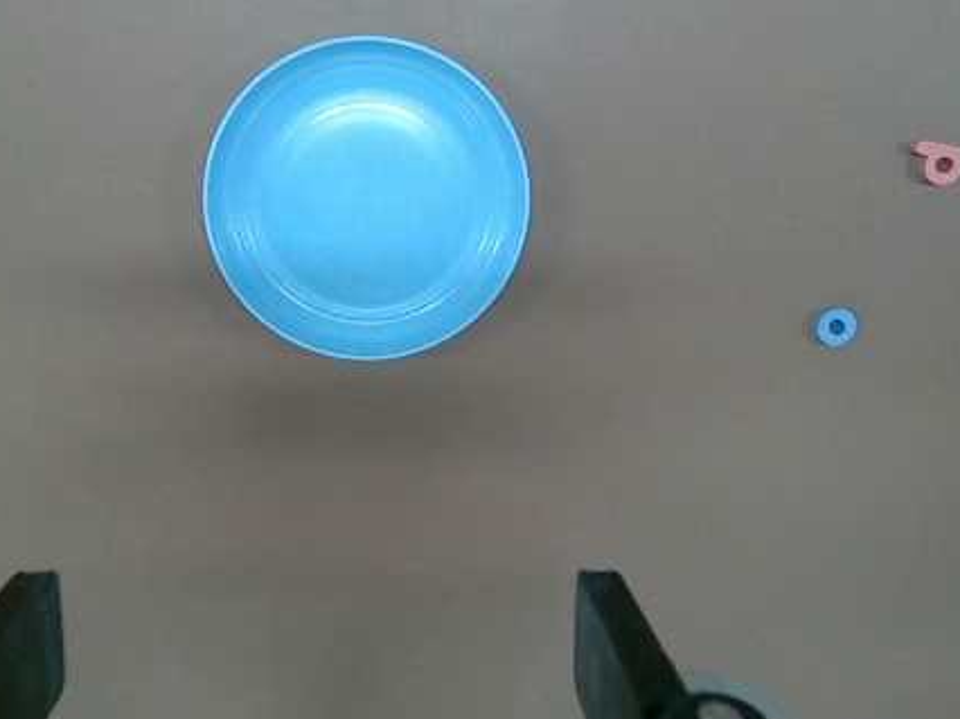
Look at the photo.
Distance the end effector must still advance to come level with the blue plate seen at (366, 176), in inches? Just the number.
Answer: 15.2
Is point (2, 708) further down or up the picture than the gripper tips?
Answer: down
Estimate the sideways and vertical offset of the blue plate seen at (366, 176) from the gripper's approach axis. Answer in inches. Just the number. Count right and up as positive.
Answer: (0.1, 3.2)
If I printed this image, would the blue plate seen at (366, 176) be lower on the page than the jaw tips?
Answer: no
